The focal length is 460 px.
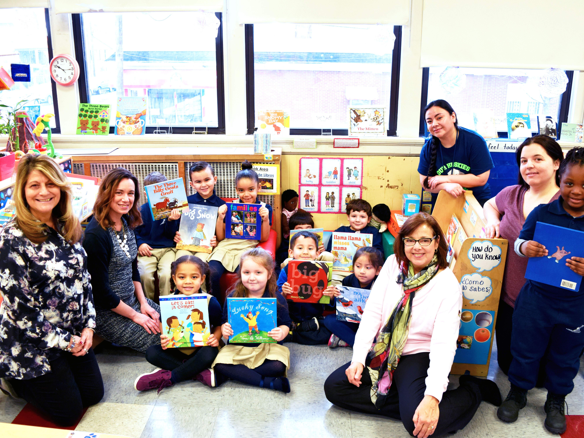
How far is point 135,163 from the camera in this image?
3653mm

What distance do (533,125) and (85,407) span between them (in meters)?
4.16

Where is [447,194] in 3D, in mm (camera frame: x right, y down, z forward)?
(1060, -168, 3100)

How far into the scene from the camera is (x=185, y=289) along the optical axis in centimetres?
274

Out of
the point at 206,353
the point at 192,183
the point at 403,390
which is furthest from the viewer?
the point at 192,183

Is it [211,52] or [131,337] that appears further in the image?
[211,52]

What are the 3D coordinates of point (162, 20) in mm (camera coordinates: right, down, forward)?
(-1148, -1756, 4037)

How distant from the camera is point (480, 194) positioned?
332 cm

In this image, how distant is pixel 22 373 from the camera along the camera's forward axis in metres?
2.17

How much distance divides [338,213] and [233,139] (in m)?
1.17

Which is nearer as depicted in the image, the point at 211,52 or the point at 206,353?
the point at 206,353

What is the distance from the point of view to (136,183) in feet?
9.26

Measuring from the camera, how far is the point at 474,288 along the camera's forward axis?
8.28ft

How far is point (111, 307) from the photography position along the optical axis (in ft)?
8.78

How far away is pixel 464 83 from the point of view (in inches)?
160

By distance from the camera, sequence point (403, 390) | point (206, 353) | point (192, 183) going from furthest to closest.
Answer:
point (192, 183) > point (206, 353) > point (403, 390)

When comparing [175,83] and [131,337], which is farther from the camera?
[175,83]

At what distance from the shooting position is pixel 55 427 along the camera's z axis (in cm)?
228

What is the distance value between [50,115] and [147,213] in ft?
3.35

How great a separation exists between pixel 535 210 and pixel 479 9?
2351 millimetres

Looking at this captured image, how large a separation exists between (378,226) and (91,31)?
3113 millimetres

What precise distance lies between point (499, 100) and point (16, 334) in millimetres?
4115

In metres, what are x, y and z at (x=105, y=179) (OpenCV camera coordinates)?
(-1.09, -0.23, 2.67)
